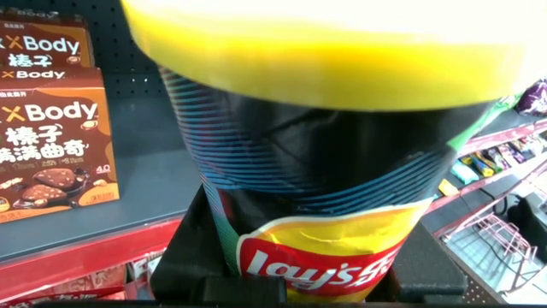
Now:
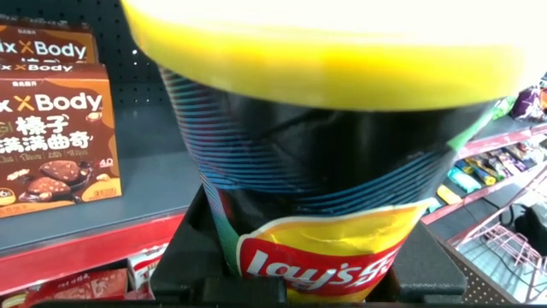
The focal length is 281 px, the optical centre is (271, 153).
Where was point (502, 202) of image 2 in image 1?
[497, 192]
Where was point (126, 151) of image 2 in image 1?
[123, 148]
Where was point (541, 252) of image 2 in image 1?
[531, 242]
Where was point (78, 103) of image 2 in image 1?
[71, 112]
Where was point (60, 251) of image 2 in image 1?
[58, 259]
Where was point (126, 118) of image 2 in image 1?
[124, 112]
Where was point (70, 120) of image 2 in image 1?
[64, 129]
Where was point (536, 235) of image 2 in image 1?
[527, 224]
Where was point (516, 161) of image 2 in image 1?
[515, 152]
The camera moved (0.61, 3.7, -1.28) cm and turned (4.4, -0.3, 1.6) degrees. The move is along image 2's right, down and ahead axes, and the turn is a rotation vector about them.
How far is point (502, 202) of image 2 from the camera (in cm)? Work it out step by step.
Same point in image 1: (497, 192)
Lens distortion: small
Without the rotation = (497, 192) rotated by (-4.4, 0.3, -1.6) degrees = (504, 208)
Shift in y = 208 - 202 = 6 px, too small to triangulate
Estimated depth ≈ 178.0 cm
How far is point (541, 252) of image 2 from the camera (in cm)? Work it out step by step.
Same point in image 1: (531, 242)
Lens distortion: small
Without the rotation = (531, 242) rotated by (-4.4, 0.3, -1.6) degrees = (544, 259)
Shift in y = 259 - 252 = 7 px, too small to triangulate
Estimated depth ≈ 161.7 cm
